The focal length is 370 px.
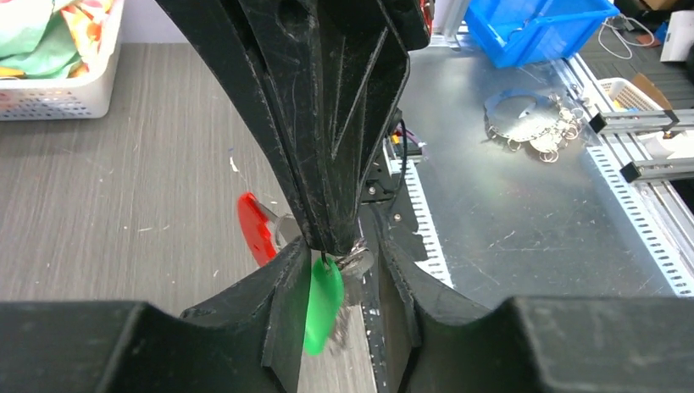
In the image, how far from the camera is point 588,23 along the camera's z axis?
2.308 feet

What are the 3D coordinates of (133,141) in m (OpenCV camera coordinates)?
(-0.320, -0.082, 0.547)

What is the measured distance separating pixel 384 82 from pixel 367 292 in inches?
14.69

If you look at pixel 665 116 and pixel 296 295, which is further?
pixel 665 116

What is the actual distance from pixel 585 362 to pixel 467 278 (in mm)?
498

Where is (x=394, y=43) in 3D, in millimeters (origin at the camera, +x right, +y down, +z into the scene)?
(17, -54, 129)

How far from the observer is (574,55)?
2.628ft

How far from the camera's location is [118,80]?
0.604 m

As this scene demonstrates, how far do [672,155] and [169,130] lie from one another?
2.895 ft

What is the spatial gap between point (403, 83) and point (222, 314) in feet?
0.345

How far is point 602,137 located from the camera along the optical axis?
0.679 meters

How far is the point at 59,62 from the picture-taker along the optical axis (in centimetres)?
51.0

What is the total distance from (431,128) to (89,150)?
0.535 m

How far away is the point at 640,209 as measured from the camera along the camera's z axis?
0.600 metres

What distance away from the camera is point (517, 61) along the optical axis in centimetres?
74.3

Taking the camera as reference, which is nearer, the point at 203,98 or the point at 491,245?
the point at 491,245

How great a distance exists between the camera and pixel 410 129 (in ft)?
2.066

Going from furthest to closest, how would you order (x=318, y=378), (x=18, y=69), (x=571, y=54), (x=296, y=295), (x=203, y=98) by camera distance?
(x=571, y=54) → (x=203, y=98) → (x=18, y=69) → (x=318, y=378) → (x=296, y=295)

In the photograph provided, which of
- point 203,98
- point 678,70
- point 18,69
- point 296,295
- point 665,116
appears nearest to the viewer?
point 296,295

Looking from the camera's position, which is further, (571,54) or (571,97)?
(571,54)

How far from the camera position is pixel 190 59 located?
652 millimetres

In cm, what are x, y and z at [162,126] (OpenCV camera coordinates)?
(-28.6, -10.8, 56.7)

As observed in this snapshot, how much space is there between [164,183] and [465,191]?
0.448 metres
